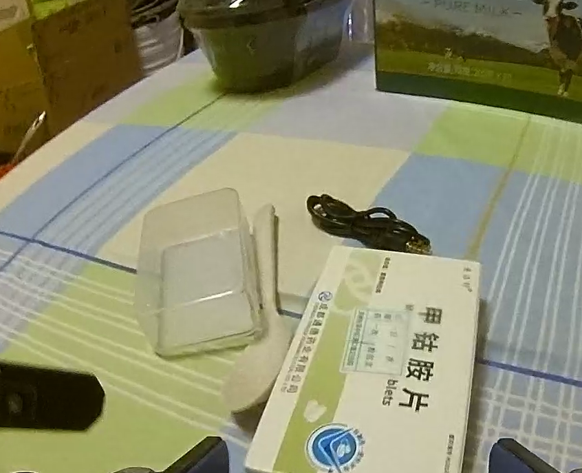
**Question:** What's the distance from my viewpoint to the spot at (x=333, y=129)? Reply in plain English.
**Answer:** From the viewpoint of this photo, the spot at (x=333, y=129) is 407 mm away.

**Question:** Hey, which is nearer the camera, the spot at (x=99, y=273) or the spot at (x=505, y=433)? Reply in plain English.
**Answer:** Of the spot at (x=99, y=273) and the spot at (x=505, y=433), the shallower in depth is the spot at (x=505, y=433).

**Question:** Depth reading at the spot at (x=525, y=299)? Reply in plain English.
**Answer:** The estimated depth of the spot at (x=525, y=299) from the camera is 233 mm.

**Question:** How far from the camera would you say the spot at (x=153, y=285) is? Reply in plain English.
**Answer:** Along the camera's viewing axis, the spot at (x=153, y=285) is 277 mm out.

**Question:** Out of the spot at (x=565, y=211) and the spot at (x=220, y=411), which one is the farther away? Reply in plain English.
**Answer:** In terms of distance to the camera, between the spot at (x=565, y=211) and the spot at (x=220, y=411) the larger belongs to the spot at (x=565, y=211).

**Question:** Tell me how far it is between the spot at (x=525, y=299) and the spot at (x=505, y=433). Reply in plain English.
**Answer:** A string stretched from the spot at (x=525, y=299) to the spot at (x=505, y=433) would measure 80 mm.

